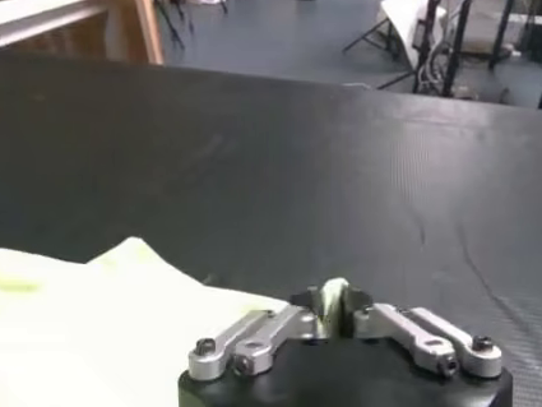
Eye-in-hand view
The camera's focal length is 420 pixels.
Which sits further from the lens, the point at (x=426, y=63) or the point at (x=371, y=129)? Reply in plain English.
When the point at (x=371, y=129) and the point at (x=426, y=63) are compared by camera distance, the farther is the point at (x=426, y=63).

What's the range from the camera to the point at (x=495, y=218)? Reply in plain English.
In camera coordinates, the point at (x=495, y=218) has a depth of 1.0 feet.

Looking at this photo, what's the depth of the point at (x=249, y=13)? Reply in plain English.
Measured from the camera, the point at (x=249, y=13) is 13.7 feet away.

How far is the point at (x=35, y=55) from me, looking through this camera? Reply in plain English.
Seen from the camera, the point at (x=35, y=55) lies at a depth of 1.9 feet.

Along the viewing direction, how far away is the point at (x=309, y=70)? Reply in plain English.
The point at (x=309, y=70) is at a depth of 9.5 feet.

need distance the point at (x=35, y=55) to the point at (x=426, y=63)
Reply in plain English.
The estimated distance from the point at (x=426, y=63) to the point at (x=35, y=55) is 6.2 feet.

